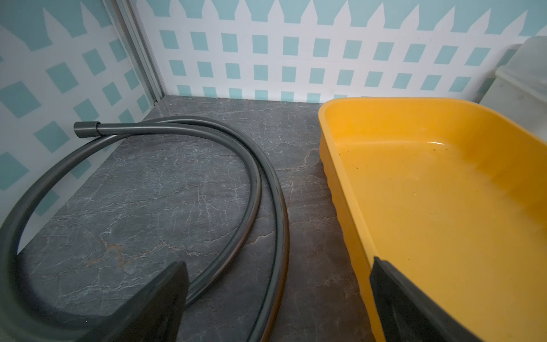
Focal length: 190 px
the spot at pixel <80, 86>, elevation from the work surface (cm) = 6.2
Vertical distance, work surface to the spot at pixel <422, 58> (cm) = 7.5
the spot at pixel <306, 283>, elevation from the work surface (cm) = 0.0
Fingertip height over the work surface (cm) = 9.2
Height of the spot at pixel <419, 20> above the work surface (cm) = 13.2
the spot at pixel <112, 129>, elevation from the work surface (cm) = 2.4
